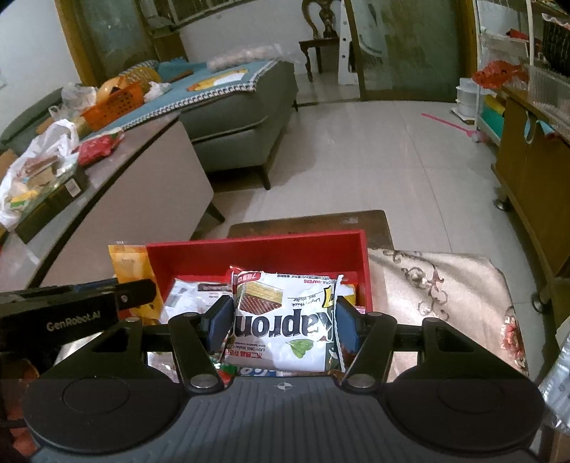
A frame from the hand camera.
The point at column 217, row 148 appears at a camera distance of 80.7 cm.
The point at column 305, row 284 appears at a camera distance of 14.1 cm.
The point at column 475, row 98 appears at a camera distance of 95.9 cm.
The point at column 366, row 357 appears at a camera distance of 6.7 cm.
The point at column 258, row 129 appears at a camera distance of 77.7 cm.
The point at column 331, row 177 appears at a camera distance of 94.8 cm.
